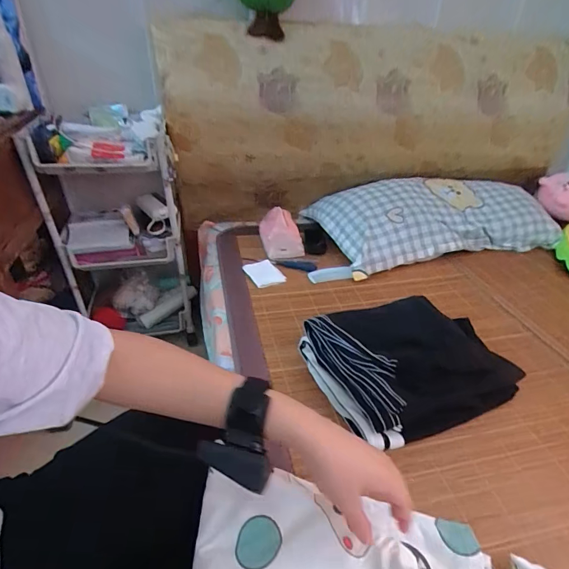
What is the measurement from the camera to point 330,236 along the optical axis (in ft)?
3.157

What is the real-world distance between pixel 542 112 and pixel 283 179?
81.1 centimetres

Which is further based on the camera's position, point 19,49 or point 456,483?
point 19,49

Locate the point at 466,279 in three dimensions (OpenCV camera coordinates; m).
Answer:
(0.429, -0.013, 0.870)

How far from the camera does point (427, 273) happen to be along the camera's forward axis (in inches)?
34.75

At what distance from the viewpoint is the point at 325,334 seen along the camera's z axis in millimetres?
596

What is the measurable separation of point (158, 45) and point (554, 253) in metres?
1.107

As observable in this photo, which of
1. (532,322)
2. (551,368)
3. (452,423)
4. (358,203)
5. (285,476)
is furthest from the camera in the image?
(358,203)

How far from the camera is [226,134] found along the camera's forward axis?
2.887 feet

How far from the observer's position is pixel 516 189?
3.594ft

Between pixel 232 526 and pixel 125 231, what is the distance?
0.764 m

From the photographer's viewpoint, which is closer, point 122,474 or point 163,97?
point 122,474

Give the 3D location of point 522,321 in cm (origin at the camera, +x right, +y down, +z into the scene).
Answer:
(48.5, 7.6, 75.2)

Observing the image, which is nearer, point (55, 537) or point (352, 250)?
point (55, 537)

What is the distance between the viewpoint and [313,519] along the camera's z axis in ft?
1.323

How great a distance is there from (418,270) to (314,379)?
439mm

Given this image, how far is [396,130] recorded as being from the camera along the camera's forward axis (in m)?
1.034

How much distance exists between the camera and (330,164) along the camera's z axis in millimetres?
1002

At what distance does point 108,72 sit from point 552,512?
1.214 metres

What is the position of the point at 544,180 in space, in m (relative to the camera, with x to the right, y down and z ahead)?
(0.849, -0.340, 1.204)

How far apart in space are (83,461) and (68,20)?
0.976m

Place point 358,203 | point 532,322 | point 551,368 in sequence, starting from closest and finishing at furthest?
point 551,368
point 532,322
point 358,203

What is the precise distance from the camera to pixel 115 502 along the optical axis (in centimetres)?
49.1
